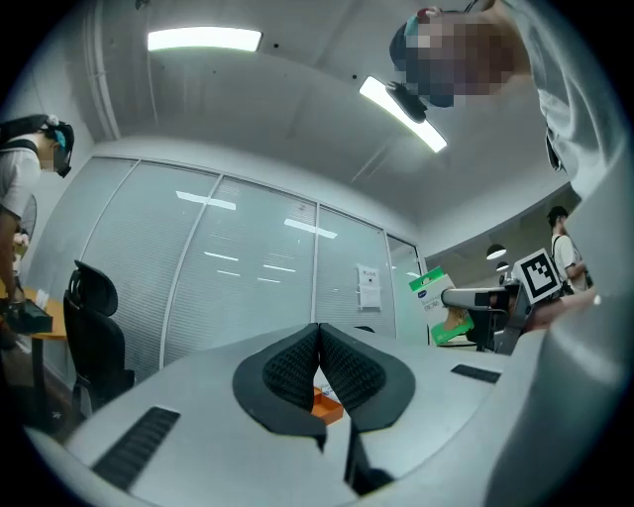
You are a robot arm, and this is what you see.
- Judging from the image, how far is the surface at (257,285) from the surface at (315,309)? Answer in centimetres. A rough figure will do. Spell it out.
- fifty-seven centimetres
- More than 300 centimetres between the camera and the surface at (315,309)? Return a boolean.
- false
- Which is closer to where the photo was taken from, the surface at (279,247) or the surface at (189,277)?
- the surface at (189,277)
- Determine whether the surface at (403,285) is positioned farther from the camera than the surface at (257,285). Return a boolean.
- true
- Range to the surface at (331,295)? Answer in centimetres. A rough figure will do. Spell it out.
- one hundred forty-seven centimetres
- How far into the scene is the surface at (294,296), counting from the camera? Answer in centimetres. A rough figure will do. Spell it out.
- one hundred thirty centimetres
